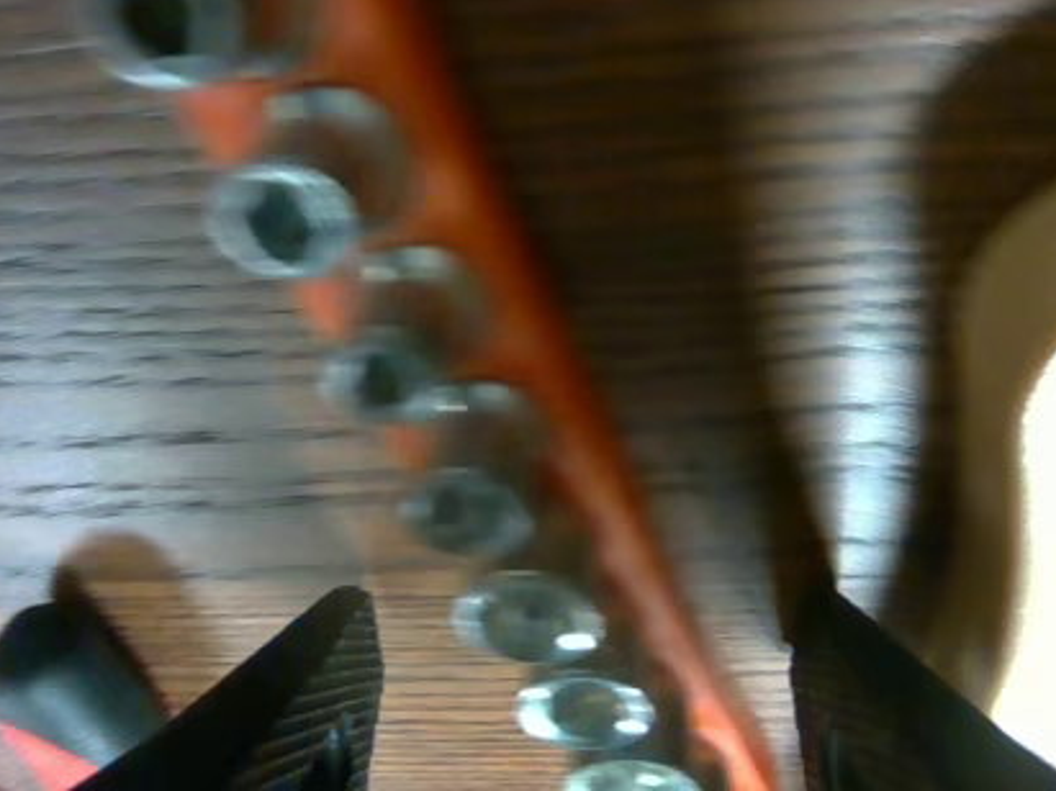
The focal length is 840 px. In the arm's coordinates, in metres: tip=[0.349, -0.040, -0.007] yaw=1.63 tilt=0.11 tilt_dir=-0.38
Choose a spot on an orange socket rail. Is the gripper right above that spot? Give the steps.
Orange socket rail: at (371, 55)
Going straight down, the gripper lands at: (581, 631)
Gap right in the picture ≈ -0.015 m
Gap up in the picture ≈ 0.064 m
Picture right, in the arm's axes = (cos(yaw), sin(yaw)) = (cos(1.63), sin(1.63)) = (-0.059, 0.998)
Picture up, in the arm's axes = (-sin(yaw), cos(yaw)) = (-0.998, -0.059)
Move = gap right * picture right + gap up * picture up = -0.015 * (-0.059, 0.998) + 0.064 * (-0.998, -0.059) = (-0.063, -0.019) m
Target = tip + move = (0.349, -0.040) + (-0.063, -0.019) = (0.286, -0.059) m
Distance to move = sqrt((-0.063)^2 + (-0.019)^2) = 0.066 m
Lined up (within 0.02 m)? 0.066 >= 0.02, so no
